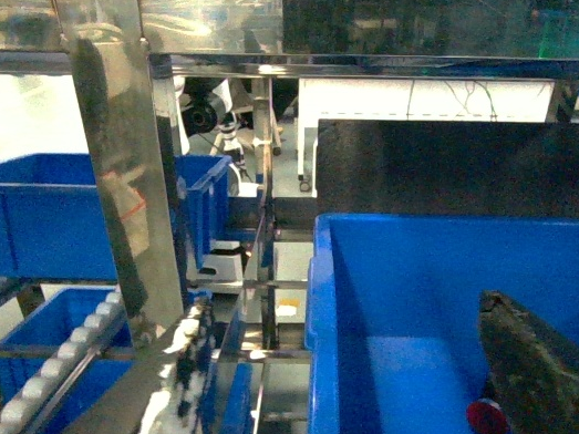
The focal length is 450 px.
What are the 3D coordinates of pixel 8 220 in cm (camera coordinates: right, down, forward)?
(-44.9, 0.6, 73.4)

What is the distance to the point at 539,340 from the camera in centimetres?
7.6

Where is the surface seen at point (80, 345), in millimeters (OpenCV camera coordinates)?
(-278, 172, 610)

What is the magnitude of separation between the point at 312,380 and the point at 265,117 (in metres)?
0.751

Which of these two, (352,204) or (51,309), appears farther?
(51,309)

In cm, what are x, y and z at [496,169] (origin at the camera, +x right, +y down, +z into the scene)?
(24.0, -5.5, 50.7)

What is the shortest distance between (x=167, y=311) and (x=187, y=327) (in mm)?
196

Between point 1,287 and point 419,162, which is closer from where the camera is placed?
point 419,162

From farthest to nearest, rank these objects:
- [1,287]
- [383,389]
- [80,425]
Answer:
[1,287] → [383,389] → [80,425]

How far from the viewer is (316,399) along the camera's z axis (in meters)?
0.266

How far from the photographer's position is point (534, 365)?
0.077 meters

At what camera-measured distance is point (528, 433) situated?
0.080 m

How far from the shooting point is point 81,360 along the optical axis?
605 millimetres

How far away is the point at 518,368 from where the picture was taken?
0.082 meters

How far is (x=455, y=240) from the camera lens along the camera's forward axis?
0.517 meters

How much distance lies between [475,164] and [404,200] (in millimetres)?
91

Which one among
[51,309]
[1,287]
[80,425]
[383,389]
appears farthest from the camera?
[51,309]

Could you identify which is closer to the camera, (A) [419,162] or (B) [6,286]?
(A) [419,162]

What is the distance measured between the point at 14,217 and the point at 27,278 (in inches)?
4.65

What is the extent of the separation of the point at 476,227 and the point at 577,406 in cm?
47.3

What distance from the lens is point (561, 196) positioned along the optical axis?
0.512 m

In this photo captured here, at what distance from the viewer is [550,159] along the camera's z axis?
0.500 m

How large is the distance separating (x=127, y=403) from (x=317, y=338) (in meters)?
0.262
